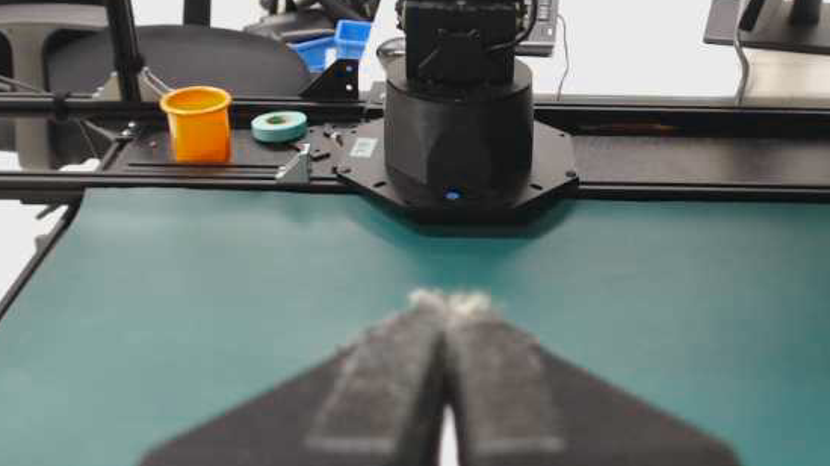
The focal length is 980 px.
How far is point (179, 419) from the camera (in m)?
0.586
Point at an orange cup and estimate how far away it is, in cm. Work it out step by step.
Position in the image: (197, 124)
Opposite edges: (168, 125), (230, 125)
Size in pixels = 230 - 168 = 62 px
Real size ≈ 5.4 cm
Depth = focal length * real size / size in pixels = 980 * 5.4 / 62 = 85.4 cm
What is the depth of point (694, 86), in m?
1.118
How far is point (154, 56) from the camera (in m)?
1.557
